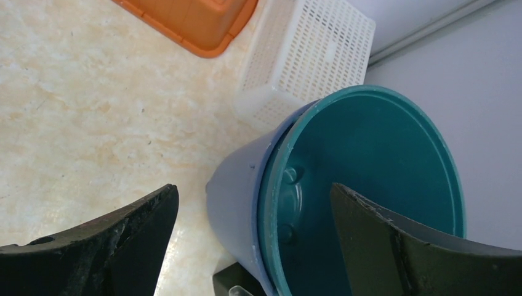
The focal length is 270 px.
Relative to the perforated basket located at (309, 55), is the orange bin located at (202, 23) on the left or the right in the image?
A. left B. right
A. left

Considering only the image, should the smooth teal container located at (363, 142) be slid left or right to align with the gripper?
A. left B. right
A. left

